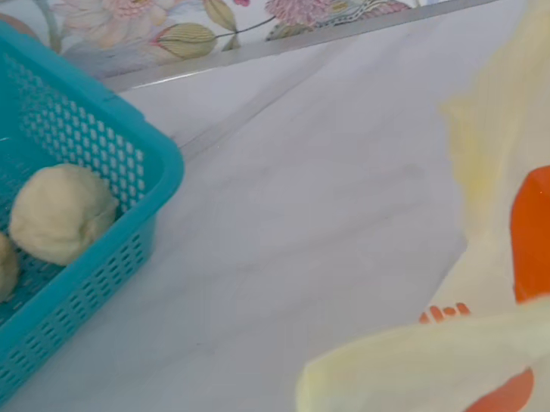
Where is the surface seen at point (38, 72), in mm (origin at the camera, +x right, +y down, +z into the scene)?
(-183, -100, 414)

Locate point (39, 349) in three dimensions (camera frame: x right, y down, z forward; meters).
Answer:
(-0.152, 0.086, 0.360)

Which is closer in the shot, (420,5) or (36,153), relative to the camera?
(36,153)

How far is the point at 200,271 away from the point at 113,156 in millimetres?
108

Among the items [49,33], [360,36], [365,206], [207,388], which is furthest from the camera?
[360,36]

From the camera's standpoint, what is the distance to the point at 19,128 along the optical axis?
48.4cm

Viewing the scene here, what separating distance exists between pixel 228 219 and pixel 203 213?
0.02 metres

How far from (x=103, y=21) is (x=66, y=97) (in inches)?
6.28

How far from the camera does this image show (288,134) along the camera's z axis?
500mm

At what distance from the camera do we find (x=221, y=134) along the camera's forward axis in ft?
1.64

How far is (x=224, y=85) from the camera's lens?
1.763 feet

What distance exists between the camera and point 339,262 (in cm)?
42.5

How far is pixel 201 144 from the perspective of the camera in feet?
1.62

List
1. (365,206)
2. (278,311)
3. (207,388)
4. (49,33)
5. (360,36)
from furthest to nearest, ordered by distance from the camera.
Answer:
(360,36), (49,33), (365,206), (278,311), (207,388)

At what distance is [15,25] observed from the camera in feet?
1.66

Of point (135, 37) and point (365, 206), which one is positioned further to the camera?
point (135, 37)

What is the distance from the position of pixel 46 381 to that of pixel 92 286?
0.08m

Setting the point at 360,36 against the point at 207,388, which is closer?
the point at 207,388

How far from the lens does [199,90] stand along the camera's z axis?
532 millimetres

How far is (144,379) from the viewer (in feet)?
1.25

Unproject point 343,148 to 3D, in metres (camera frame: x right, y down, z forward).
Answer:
(0.068, -0.054, 0.488)

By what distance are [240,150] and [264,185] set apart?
46mm

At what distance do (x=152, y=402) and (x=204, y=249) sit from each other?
0.12 meters
